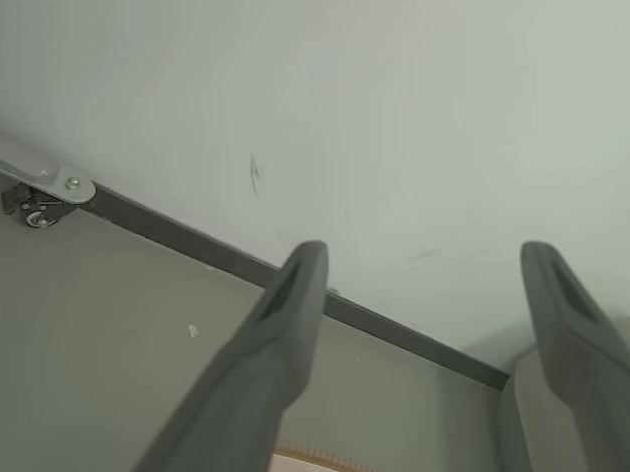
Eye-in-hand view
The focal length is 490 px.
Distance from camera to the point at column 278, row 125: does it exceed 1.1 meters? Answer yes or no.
No.

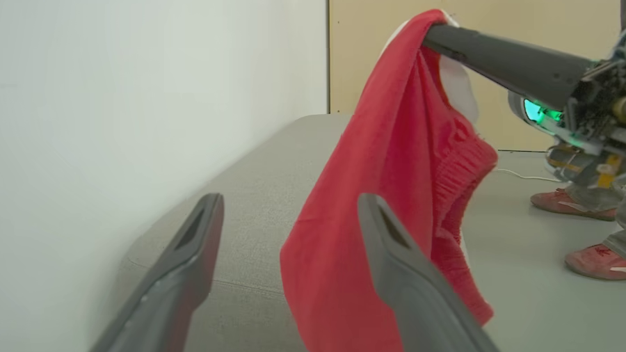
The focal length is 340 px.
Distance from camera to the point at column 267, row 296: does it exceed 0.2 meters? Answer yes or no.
Yes.

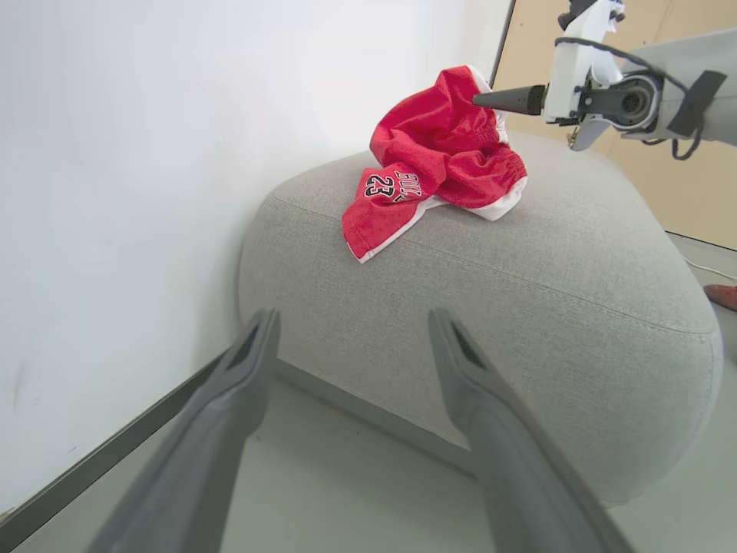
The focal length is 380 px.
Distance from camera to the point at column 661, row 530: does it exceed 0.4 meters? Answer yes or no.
Yes.

